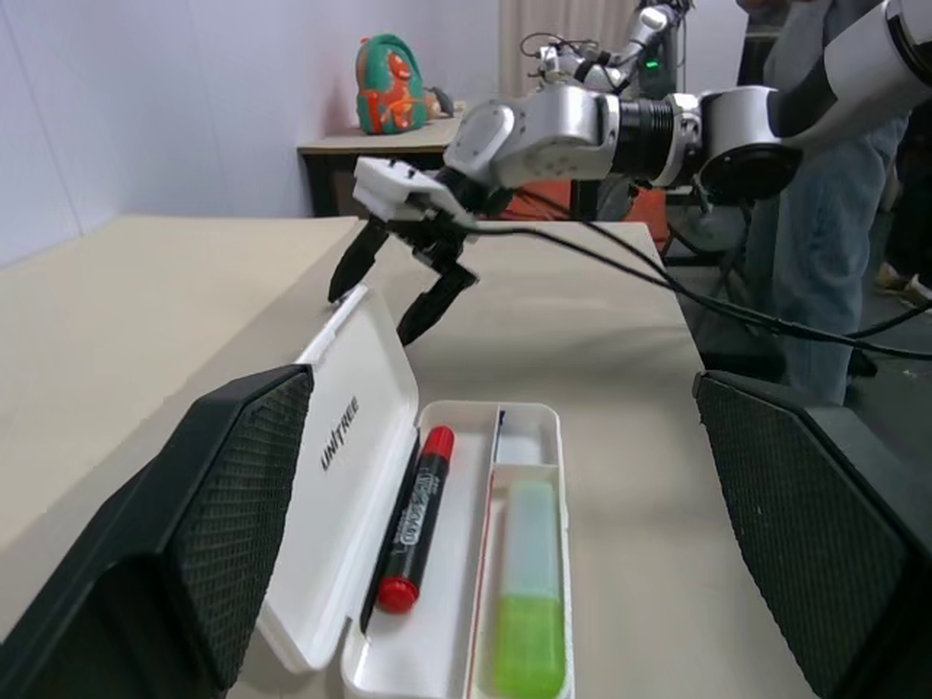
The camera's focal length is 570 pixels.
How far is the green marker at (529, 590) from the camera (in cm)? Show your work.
Actual size ~ 2.4 cm
Edge pixels: (501, 590), (559, 590)
Apparent size = 559 - 501 = 58 px
Depth = focal length * actual size / apparent size = 570 * 2.4 / 58 = 23.6 cm
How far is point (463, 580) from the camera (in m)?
0.261
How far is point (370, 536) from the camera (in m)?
0.265
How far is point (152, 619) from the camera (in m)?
0.058
